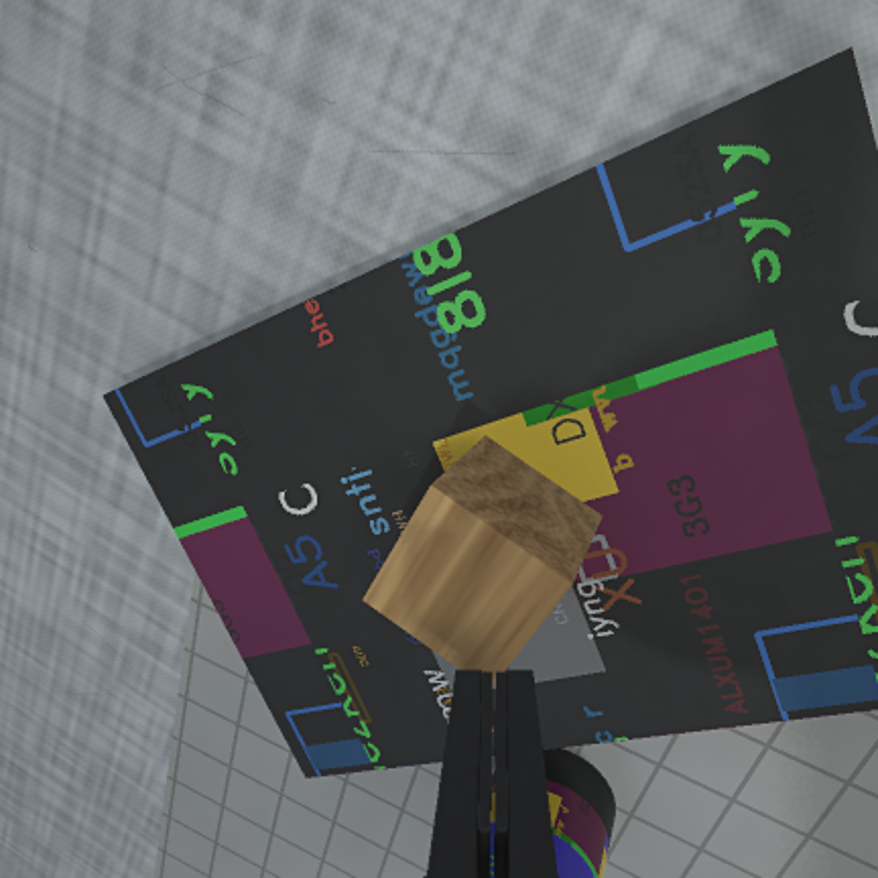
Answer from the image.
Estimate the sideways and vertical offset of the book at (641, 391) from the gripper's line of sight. For the TCP to aim directly at the book at (641, 391), the required in-plane correction is 1.4 inches right and 1.7 inches up.
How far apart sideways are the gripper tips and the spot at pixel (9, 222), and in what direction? Measured left/right from the fingertips, the spot at pixel (9, 222) sits 6.2 inches left.
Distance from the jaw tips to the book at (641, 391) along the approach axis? The remaining forward travel before the fingers are even with the book at (641, 391) is 2.3 inches.
